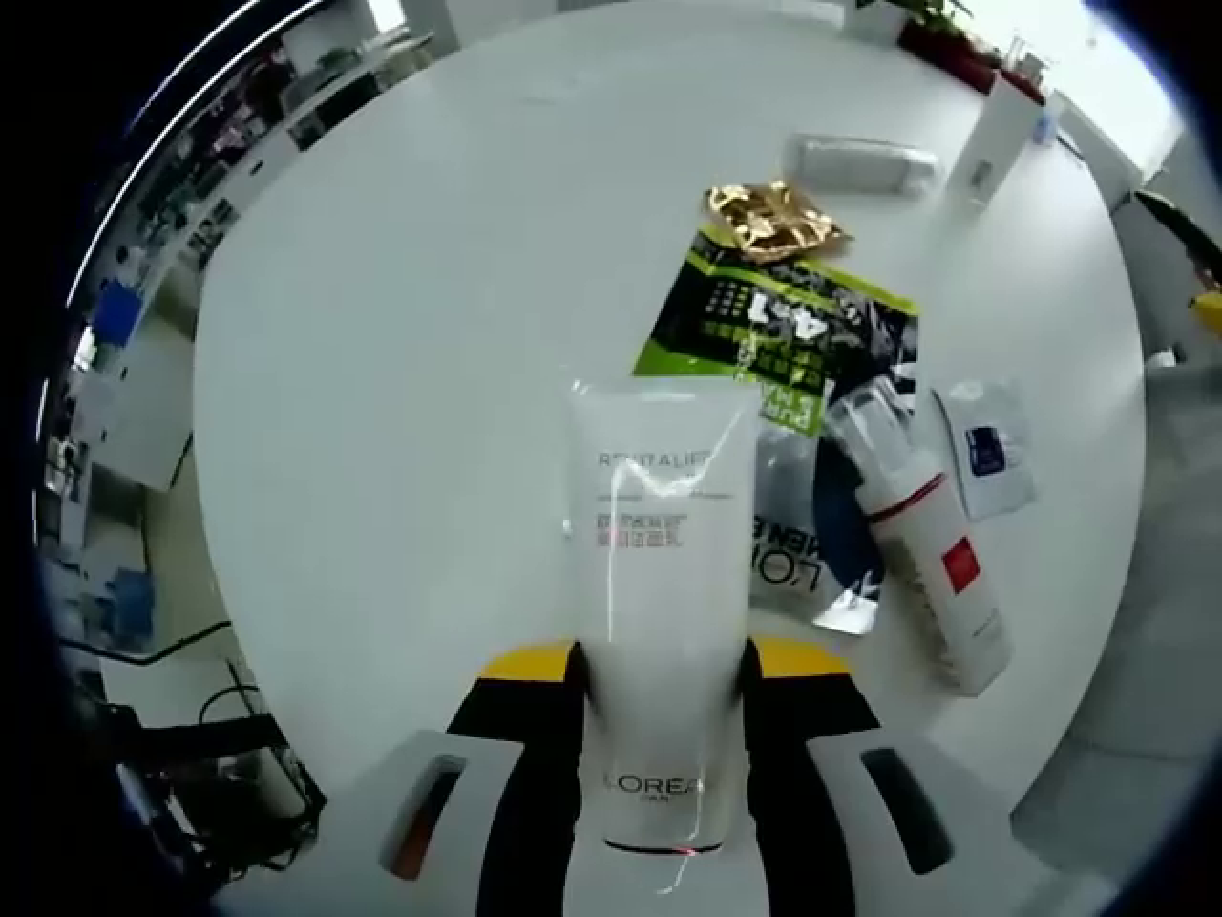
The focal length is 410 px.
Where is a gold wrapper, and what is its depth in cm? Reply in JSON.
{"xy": [774, 224], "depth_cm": 17.4}
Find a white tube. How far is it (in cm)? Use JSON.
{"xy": [663, 447], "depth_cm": 8.6}
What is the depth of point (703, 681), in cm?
9.3
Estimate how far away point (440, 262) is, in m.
0.185
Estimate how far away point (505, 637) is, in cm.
13.5
